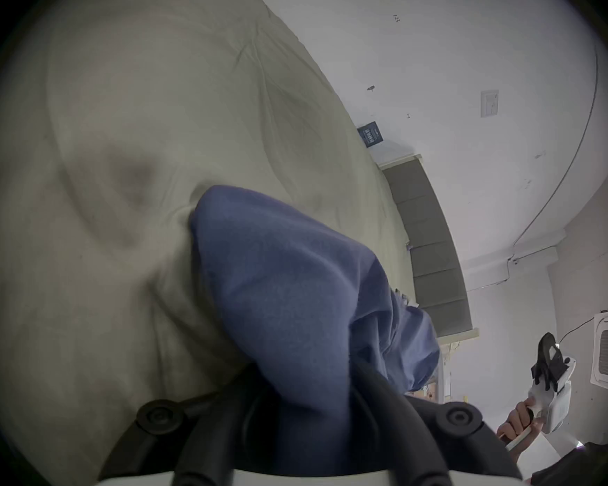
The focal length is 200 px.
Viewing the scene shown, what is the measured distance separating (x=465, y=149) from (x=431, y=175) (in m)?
0.378

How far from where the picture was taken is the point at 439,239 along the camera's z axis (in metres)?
0.900

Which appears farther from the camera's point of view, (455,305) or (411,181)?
(411,181)

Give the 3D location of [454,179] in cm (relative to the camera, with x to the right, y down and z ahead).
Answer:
(133.1, -58.8, 138.3)

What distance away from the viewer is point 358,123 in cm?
102.9

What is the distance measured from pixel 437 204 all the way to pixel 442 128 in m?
0.566

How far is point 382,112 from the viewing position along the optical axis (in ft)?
3.105

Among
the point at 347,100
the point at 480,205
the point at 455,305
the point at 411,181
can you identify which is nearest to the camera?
the point at 455,305

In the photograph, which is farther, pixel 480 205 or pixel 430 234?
pixel 480 205

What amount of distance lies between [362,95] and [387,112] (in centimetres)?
19.4

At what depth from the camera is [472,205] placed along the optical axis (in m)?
1.672

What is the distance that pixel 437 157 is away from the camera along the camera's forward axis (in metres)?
1.201

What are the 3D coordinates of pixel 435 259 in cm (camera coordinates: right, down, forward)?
(68.3, 7.7, 87.7)

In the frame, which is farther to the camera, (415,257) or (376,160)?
(376,160)

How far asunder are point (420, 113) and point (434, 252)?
0.850 meters

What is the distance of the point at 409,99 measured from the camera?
2.748ft

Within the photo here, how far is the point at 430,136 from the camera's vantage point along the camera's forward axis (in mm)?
1050

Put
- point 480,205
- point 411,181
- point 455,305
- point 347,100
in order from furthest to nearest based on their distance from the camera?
1. point 480,205
2. point 411,181
3. point 347,100
4. point 455,305

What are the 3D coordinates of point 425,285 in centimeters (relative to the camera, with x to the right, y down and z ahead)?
(60.9, 21.1, 85.7)

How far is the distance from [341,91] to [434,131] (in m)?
0.694

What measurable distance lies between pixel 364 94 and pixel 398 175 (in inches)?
22.44

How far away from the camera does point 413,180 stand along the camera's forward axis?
1108mm

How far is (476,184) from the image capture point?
1.388 meters
